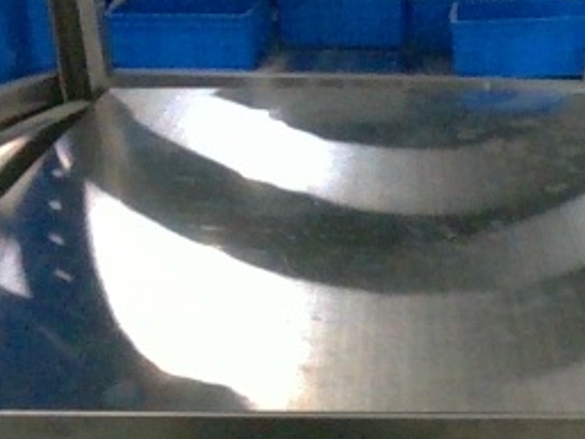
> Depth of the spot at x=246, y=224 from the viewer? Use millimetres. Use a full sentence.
The spot at x=246, y=224 appears at a camera distance of 714 millimetres.
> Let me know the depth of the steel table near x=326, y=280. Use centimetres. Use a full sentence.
The z-distance from the camera to the steel table near x=326, y=280 is 61.7 centimetres.
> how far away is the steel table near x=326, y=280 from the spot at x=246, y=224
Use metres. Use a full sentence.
A straight line from the spot at x=246, y=224 to the steel table near x=326, y=280 would be 0.118 metres long.
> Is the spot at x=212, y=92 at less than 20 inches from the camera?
nope
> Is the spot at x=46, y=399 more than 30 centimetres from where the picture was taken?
yep
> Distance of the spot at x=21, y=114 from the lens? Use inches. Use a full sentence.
From the lens, the spot at x=21, y=114 is about 38.0 inches away.
